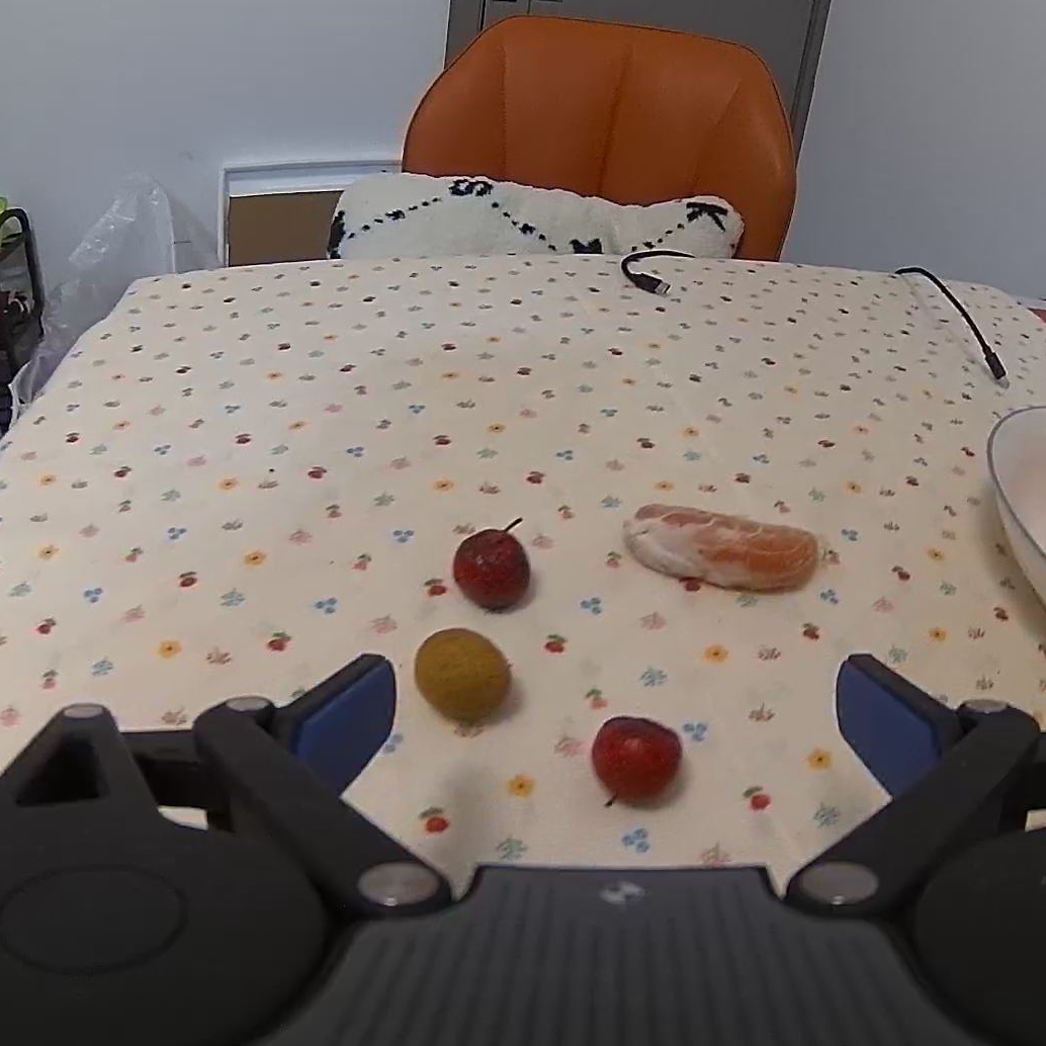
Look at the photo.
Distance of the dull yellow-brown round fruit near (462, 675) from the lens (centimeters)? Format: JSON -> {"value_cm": 19.5}
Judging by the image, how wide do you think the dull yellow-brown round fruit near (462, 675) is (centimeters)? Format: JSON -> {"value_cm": 2.7}
